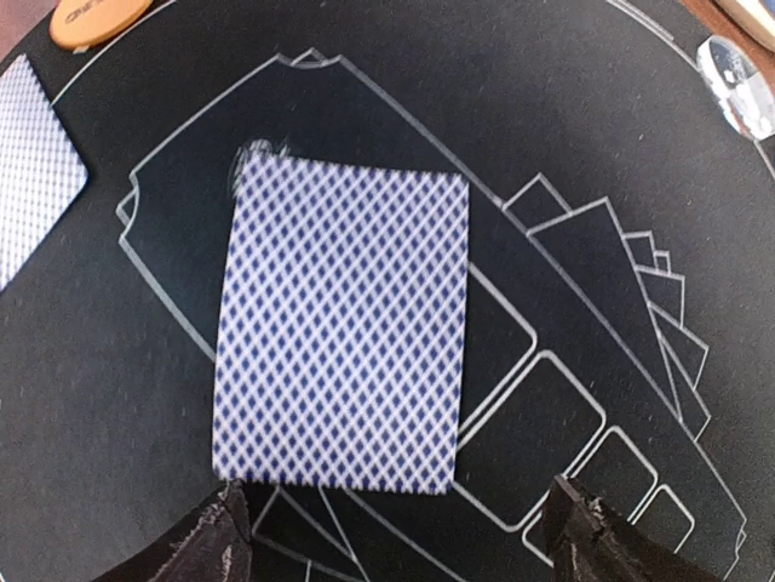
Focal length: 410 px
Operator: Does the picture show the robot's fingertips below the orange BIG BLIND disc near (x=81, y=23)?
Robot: Yes.
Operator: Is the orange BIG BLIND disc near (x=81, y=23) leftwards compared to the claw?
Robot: yes
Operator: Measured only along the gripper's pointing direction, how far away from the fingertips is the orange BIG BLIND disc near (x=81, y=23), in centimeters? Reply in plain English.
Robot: Depth-wise, along the approach, the orange BIG BLIND disc near (x=81, y=23) lies in front of the fingers by 6.9 cm.
